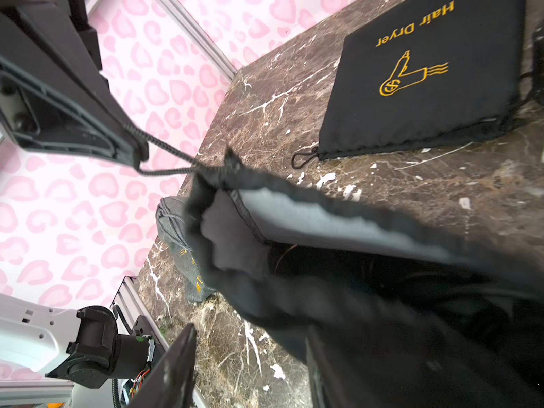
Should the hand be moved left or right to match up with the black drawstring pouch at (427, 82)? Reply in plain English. The black drawstring pouch at (427, 82)? right.
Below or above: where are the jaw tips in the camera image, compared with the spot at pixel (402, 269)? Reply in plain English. In the camera image, the jaw tips are below the spot at pixel (402, 269).
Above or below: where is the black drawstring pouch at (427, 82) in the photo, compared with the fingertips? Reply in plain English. In the photo, the black drawstring pouch at (427, 82) is above the fingertips.
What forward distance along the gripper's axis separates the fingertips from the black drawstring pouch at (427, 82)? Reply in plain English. The black drawstring pouch at (427, 82) is 9.5 inches ahead.
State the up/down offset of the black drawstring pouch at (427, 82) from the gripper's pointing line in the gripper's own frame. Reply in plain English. Offset is 3.5 inches up.
